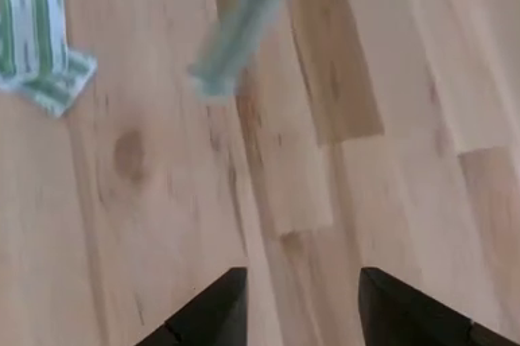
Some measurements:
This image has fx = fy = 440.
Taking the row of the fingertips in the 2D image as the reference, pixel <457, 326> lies below it.
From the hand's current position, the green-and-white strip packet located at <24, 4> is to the left.
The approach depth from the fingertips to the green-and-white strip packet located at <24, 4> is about 186 mm.
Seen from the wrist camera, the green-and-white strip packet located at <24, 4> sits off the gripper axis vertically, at 79 mm up.
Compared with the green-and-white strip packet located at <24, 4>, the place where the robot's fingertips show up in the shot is lower.
